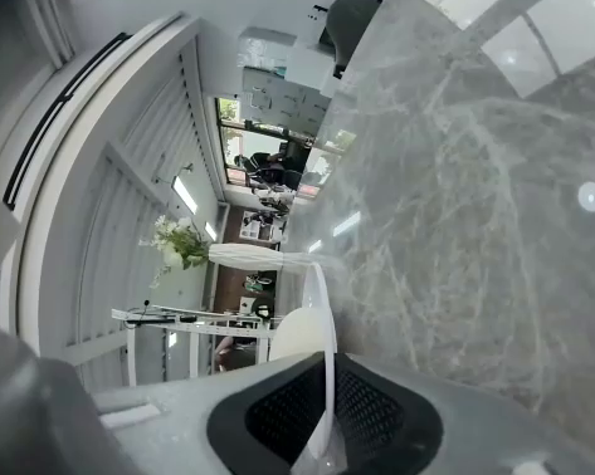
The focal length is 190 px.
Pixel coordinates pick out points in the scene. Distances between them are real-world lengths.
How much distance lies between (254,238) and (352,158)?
19.173 ft

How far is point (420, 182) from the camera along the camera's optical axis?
0.084 m

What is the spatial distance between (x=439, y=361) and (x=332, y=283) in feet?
0.407

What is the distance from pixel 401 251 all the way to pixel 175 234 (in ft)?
1.764

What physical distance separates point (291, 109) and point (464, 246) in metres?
3.248

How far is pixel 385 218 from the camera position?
0.110 meters

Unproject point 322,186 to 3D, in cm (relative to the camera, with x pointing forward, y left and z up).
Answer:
(26.8, -3.4, 7.3)

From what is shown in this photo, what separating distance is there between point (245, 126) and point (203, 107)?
969 millimetres

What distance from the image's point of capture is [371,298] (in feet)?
0.354

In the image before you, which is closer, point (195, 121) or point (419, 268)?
point (419, 268)

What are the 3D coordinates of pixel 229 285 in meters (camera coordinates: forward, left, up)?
(5.847, 2.164, -1.472)

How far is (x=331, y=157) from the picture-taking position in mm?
250

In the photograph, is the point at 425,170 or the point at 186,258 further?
the point at 186,258

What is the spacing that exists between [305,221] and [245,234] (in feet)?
18.649

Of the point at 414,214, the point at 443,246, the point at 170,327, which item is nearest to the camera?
the point at 443,246

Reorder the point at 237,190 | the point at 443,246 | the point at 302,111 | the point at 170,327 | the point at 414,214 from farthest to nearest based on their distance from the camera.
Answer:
the point at 237,190, the point at 302,111, the point at 170,327, the point at 414,214, the point at 443,246

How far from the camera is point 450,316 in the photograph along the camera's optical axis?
53mm

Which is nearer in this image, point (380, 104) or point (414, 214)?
point (414, 214)

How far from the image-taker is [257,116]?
2832mm

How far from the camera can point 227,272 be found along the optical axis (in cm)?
593.2

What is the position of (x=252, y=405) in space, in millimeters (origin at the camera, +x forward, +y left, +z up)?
(61, 22, -67)

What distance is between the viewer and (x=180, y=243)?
0.476m

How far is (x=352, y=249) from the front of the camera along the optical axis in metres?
0.145
